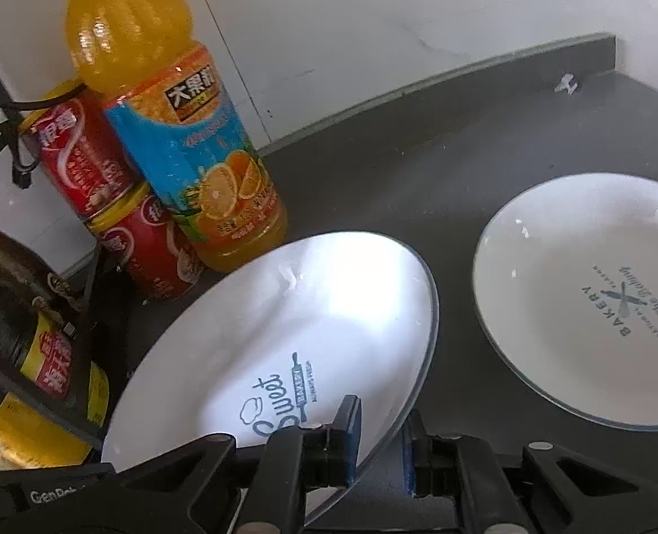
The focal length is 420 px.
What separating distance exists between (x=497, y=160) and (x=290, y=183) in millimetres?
179

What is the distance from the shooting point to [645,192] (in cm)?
20.7

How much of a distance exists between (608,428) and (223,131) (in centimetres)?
28.2

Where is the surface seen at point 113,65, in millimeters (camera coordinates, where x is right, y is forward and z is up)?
(-132, 211, 123)

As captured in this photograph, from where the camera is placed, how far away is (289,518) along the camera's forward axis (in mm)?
58

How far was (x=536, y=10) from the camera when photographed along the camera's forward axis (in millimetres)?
339

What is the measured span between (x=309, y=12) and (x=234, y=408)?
298 mm

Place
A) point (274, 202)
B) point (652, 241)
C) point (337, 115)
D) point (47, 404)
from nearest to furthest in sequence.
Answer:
point (47, 404), point (652, 241), point (274, 202), point (337, 115)

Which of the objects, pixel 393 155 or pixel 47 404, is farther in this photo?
pixel 393 155

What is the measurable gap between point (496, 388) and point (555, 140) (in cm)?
24.1

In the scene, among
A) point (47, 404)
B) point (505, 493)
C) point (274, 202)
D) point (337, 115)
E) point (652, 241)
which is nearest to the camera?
point (505, 493)

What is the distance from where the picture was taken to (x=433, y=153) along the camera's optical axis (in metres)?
0.356

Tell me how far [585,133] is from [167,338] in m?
0.369

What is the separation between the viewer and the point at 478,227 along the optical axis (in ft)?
0.911

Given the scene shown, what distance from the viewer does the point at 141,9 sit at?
19.7 centimetres

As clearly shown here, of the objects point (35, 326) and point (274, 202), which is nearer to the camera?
point (35, 326)

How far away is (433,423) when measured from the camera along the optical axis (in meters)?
0.195

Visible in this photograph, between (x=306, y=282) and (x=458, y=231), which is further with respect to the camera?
(x=458, y=231)

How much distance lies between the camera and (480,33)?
1.135 feet

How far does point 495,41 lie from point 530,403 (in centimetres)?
34.6

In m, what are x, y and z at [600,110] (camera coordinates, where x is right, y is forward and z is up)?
(0.258, 0.333, 0.163)

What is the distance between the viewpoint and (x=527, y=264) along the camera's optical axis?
0.730 feet

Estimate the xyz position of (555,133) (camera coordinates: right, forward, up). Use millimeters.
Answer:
(196, 326, 125)
